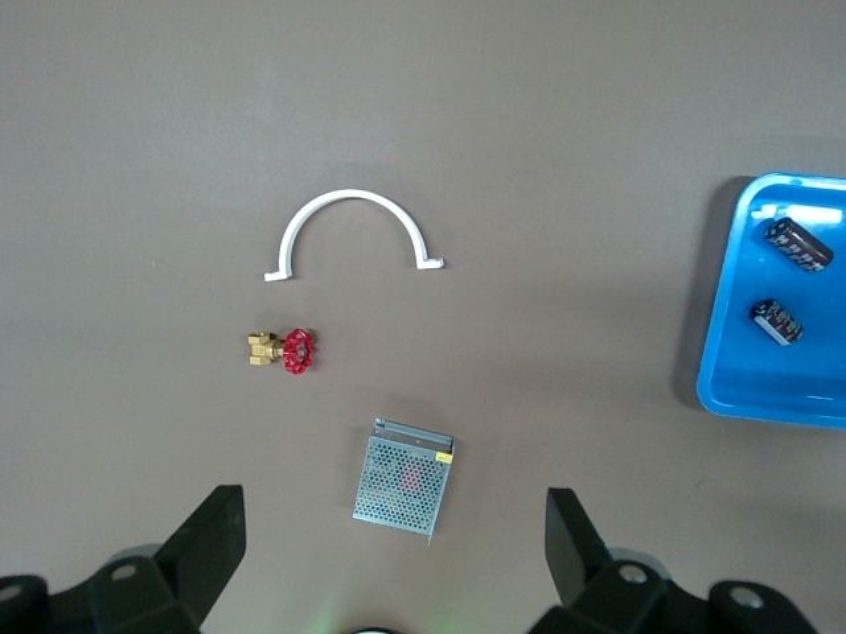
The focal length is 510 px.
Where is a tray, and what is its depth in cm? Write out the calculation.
Position in the image: (739, 383)
Endpoints: (771, 173), (771, 422)
Size in the image = 422 − 173 = 249 px
Actual size ≈ 26.8 cm
Distance from the camera = focal length × actual size / size in the image = 510 × 26.8 / 249 = 54.9 cm
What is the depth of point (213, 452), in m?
0.640
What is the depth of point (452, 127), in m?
0.549
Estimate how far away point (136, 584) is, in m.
0.100
